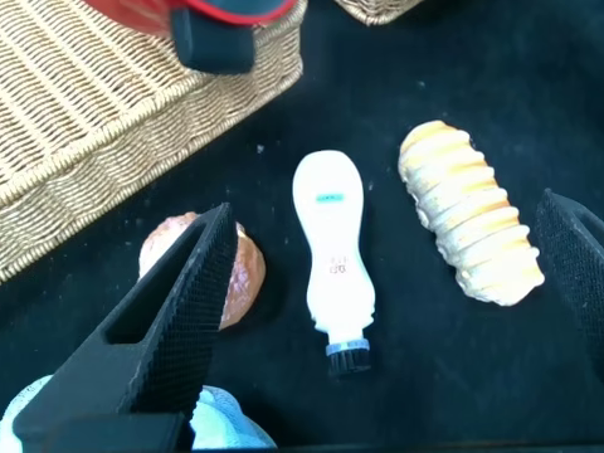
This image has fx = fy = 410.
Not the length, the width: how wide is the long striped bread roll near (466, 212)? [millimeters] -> About 58 millimeters.
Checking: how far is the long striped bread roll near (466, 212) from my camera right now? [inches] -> About 10.9 inches.
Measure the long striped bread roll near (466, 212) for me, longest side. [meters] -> About 0.143 meters.
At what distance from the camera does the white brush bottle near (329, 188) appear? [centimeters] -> About 27.4 centimeters.
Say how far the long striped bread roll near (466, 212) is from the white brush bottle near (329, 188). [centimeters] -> About 9.5 centimeters.
